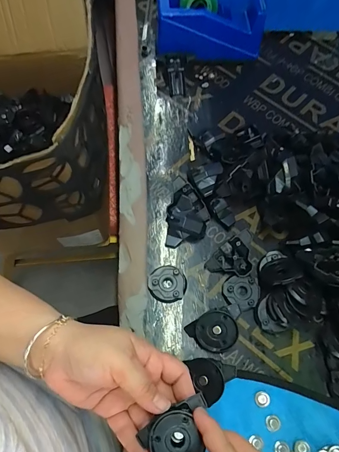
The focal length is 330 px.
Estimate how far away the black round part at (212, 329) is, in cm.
34.4
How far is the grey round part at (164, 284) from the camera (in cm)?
36.9
